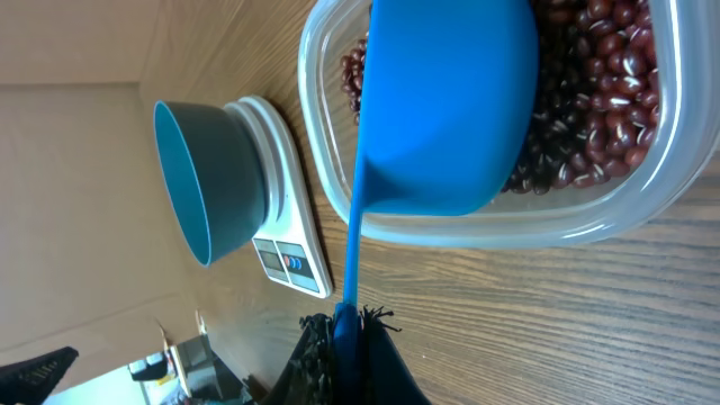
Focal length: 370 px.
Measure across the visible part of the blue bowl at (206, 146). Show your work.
Real size ≈ 13.6 cm
Opposite edges: (195, 105), (232, 250)
Apparent size = √((232 − 195)² + (250 − 105)²) = 150 px
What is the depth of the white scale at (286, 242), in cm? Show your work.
Real size ≈ 21.6 cm
Opposite edges: (249, 97), (299, 291)
Apparent size = √((299 − 249)² + (291 − 97)²) = 200 px
Depth = focal length × real size ÷ apparent size = 370 × 21.6 ÷ 200 = 40.0 cm
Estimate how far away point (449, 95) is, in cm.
10.9
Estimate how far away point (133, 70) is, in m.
0.919
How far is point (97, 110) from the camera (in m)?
0.968
